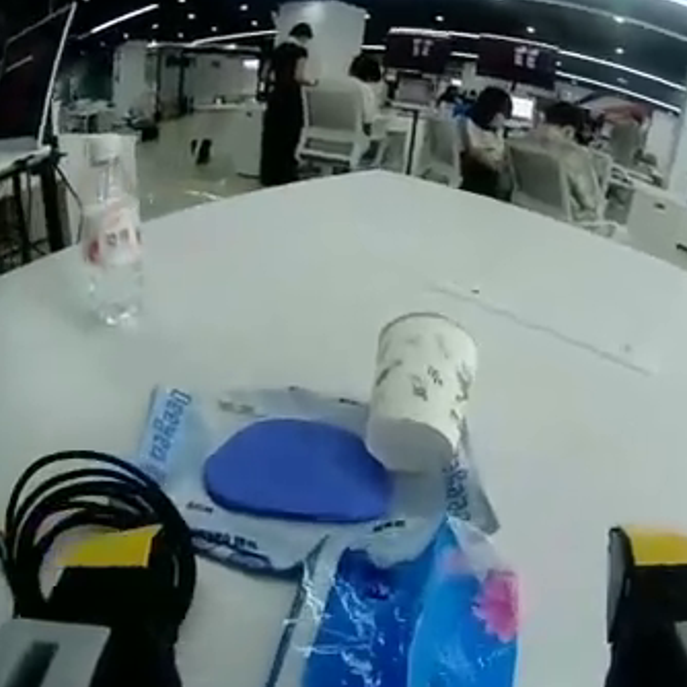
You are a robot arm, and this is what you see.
If the paper cup is towed to the right on screen, is it being pulled toward the bottle near x=110, y=233? Answer in JSON.
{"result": "no"}
If I want a cropped picture showing the bottle near x=110, y=233 without the paper cup, should I cut from the right or left side? Answer in JSON.
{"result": "right"}
